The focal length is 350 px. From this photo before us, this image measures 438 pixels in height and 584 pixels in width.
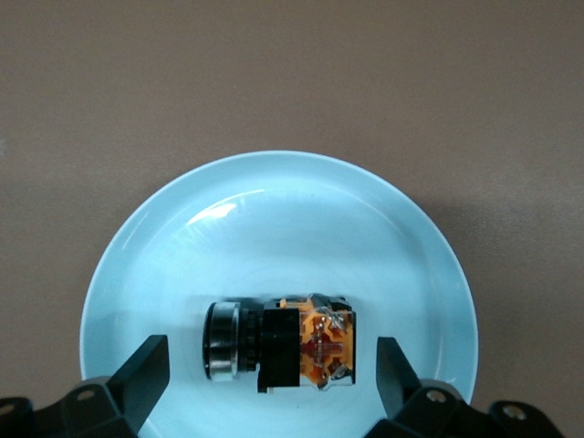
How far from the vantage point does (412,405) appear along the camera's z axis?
3.99 inches

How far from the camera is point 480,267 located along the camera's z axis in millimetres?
184

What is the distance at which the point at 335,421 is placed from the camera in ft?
0.593

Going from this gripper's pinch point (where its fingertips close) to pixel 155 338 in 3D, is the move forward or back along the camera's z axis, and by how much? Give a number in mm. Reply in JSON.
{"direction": "back", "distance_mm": 20}

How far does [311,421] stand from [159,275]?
0.108 m

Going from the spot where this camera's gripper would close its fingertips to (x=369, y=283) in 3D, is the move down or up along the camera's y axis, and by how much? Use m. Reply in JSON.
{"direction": "up", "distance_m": 0.032}

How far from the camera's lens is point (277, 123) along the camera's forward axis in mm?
180

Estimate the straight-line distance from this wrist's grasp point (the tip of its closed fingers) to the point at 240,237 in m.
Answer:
0.059

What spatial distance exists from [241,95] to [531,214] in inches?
6.41

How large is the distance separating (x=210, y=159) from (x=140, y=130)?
0.128 feet

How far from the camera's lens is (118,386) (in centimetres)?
11.4

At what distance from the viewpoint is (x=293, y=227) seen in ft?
0.578

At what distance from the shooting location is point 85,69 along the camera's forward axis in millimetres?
179

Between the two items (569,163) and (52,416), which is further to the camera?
(569,163)

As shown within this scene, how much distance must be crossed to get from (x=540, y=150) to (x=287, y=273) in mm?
146

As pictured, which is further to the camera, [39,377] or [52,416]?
[39,377]

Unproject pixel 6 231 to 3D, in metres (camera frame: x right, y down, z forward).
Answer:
(-0.149, 0.004, 0.181)

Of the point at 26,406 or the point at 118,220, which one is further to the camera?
the point at 118,220

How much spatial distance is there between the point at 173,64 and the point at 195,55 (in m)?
0.012

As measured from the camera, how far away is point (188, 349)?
179mm

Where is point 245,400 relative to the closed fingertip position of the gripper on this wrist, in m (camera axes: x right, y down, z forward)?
(-0.015, 0.029, 0.016)

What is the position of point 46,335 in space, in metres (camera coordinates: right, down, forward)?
(-0.130, 0.059, 0.183)

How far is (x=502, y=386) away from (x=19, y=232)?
266 mm

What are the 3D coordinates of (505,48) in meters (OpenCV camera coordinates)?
(0.108, -0.089, 0.180)

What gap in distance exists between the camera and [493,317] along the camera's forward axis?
0.185 meters
